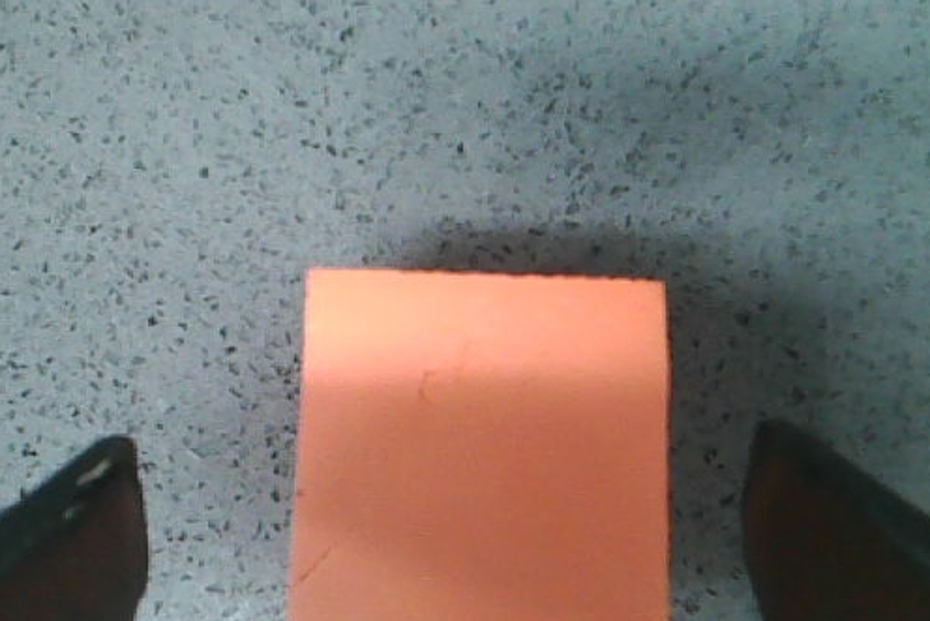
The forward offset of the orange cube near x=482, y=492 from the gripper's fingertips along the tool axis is 1 in.
